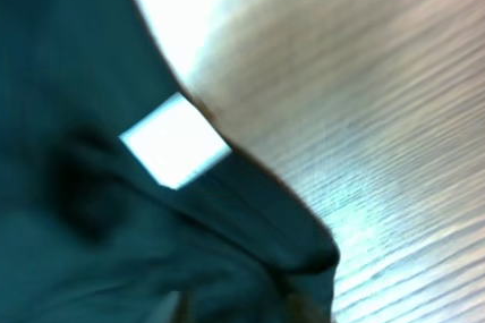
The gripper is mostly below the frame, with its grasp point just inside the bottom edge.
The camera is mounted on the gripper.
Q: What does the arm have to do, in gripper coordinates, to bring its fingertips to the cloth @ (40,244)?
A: 0.092 m to the left; 0.029 m down; 0.070 m forward
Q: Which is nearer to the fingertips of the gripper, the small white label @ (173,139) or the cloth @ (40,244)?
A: the small white label
